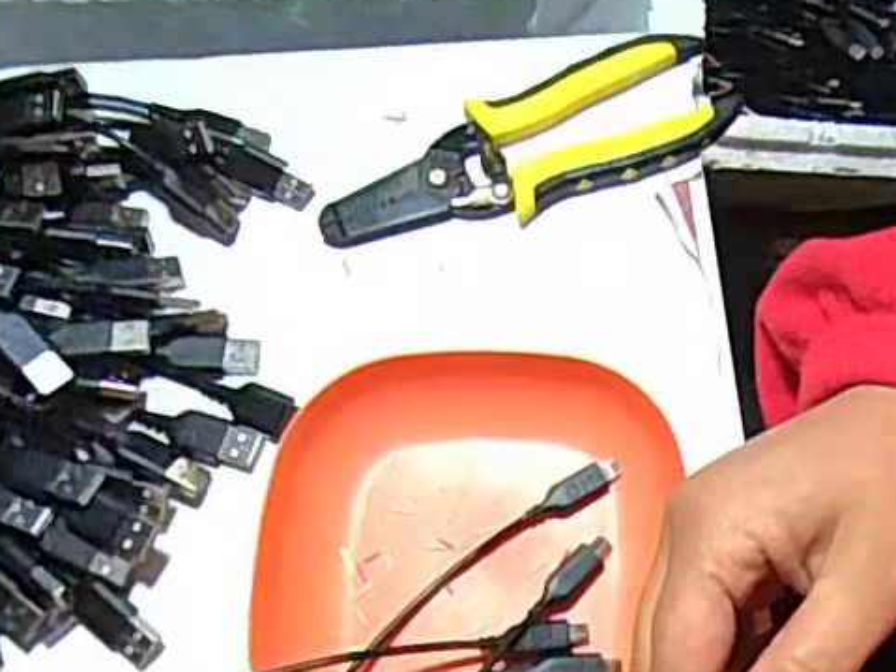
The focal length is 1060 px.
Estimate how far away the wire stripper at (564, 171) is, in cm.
42.8
